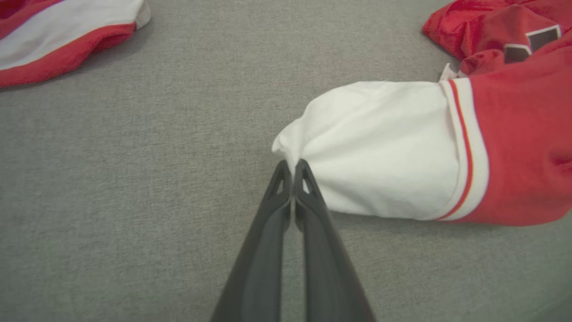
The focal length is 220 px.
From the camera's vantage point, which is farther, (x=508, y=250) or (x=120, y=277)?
(x=508, y=250)

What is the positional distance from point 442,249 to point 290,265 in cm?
11.6

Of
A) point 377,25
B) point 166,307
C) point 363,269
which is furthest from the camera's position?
point 377,25

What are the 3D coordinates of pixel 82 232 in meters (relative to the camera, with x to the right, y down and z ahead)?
(-0.128, 0.050, 0.132)

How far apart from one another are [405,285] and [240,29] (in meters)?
0.265

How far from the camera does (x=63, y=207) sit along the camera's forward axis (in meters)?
0.135

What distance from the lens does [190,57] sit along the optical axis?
0.197m

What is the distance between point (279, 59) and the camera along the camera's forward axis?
207mm

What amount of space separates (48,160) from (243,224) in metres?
0.146

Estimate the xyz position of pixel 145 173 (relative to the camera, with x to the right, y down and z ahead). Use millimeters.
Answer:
(-98, 13, 150)

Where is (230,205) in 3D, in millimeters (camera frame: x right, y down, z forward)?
(-38, 36, 149)

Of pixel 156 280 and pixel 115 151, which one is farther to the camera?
pixel 115 151

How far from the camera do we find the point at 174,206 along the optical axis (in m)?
0.145

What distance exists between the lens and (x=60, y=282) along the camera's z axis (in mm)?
121

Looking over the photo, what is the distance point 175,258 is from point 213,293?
0.032 metres

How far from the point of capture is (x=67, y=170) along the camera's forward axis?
144mm

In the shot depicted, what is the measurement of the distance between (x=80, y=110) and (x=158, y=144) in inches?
2.82

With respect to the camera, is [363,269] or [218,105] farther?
[218,105]

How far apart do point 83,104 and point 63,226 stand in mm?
94

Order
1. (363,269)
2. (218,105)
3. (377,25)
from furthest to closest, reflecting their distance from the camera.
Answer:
1. (377,25)
2. (218,105)
3. (363,269)

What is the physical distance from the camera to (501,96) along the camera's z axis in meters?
0.124

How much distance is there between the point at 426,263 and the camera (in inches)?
6.10

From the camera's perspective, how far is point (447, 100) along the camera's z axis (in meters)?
0.127
